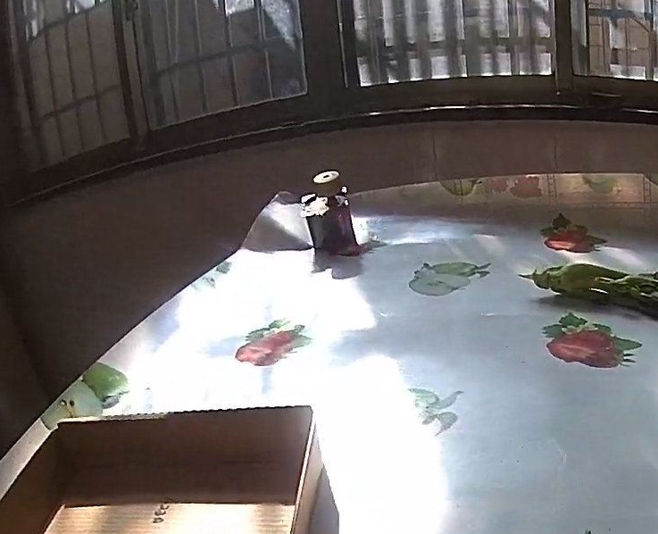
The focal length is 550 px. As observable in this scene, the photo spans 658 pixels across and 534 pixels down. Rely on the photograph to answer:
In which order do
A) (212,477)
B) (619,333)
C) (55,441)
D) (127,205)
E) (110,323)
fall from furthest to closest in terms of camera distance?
(110,323), (127,205), (619,333), (55,441), (212,477)

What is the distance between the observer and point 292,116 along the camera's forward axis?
154.7 cm

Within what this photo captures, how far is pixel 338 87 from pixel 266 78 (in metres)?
0.267

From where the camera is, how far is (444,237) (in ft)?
2.240

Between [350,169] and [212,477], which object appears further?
[350,169]

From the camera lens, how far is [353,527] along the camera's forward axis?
0.864 ft

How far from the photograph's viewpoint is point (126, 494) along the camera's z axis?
32.1 centimetres

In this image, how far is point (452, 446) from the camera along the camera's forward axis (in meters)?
0.306

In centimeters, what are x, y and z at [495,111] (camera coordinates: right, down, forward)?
(37.3, -38.7, 124.4)

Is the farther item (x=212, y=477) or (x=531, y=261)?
(x=531, y=261)

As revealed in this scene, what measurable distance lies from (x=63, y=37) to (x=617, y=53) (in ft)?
6.027

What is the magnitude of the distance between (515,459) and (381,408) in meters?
0.104

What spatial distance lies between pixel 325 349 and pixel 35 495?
0.259m

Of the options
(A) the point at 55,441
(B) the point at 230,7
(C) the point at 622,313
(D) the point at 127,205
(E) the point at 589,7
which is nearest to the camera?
(A) the point at 55,441

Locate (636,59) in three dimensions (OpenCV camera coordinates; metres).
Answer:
(0.732, -0.589, 1.200)

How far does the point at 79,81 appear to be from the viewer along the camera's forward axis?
1.842 metres

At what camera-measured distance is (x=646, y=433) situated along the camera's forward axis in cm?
27.9

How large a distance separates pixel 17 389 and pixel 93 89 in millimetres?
1082

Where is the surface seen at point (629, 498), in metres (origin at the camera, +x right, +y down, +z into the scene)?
(0.155, 0.117, 0.235)

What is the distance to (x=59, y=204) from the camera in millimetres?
1722

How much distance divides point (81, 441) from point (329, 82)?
4.327ft

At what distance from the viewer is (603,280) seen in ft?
1.479

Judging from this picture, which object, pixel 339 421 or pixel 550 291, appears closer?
pixel 339 421
